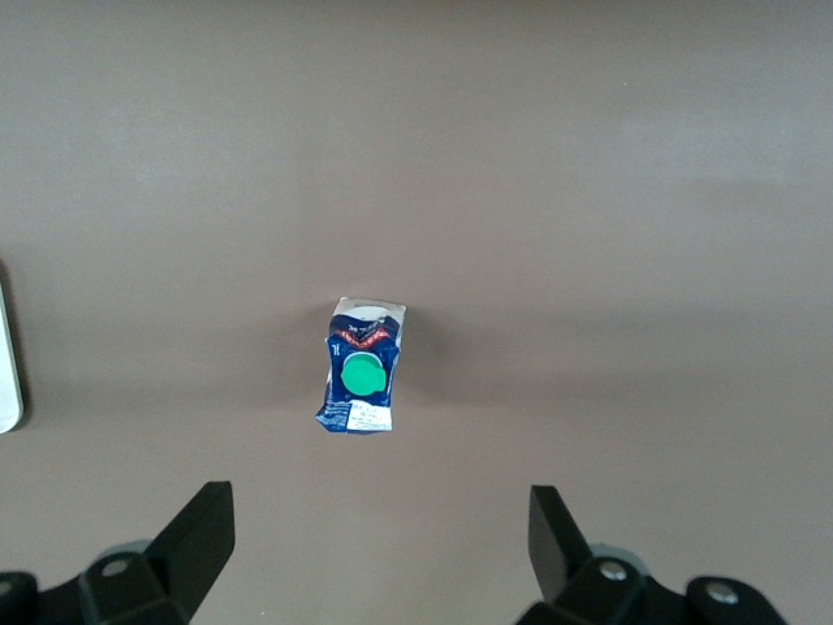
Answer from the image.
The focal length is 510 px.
**From fingertips to the green cap, what's the distance, in meters? Tell me briefly.**
It's 0.235 metres.

